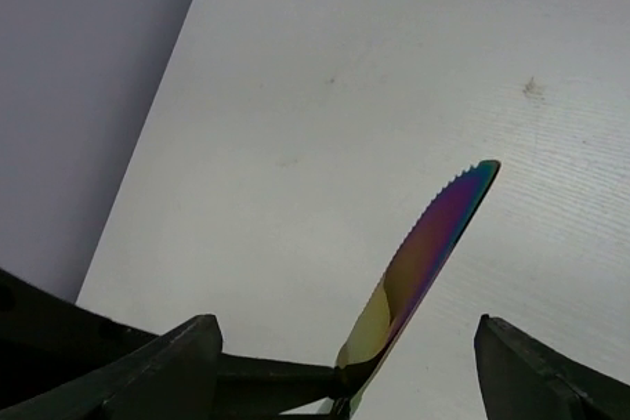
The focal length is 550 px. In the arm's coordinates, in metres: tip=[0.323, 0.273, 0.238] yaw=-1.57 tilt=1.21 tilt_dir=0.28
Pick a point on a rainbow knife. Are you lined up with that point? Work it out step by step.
Rainbow knife: pixel (397, 292)
Spot straight below the gripper: (381, 334)
Error right in the picture ~ 0.008 m
Error up in the picture ~ 0.011 m
Picture right, in the arm's axes = (cos(yaw), sin(yaw)) = (cos(-1.57), sin(-1.57)) = (0.001, -1.000)
Picture up, in the arm's axes = (-sin(yaw), cos(yaw)) = (1.000, 0.001)
Move = error right * picture right + error up * picture up = 0.008 * (0.001, -1.000) + 0.011 * (1.000, 0.001) = (0.011, -0.008) m
New position = tip + move = (0.323, 0.273) + (0.011, -0.008) = (0.334, 0.265) m
Distance to move = sqrt(0.011**2 + (-0.008)**2) = 0.014 m
Lined up (within 0.02 m)? 0.014 < 0.02, so yes
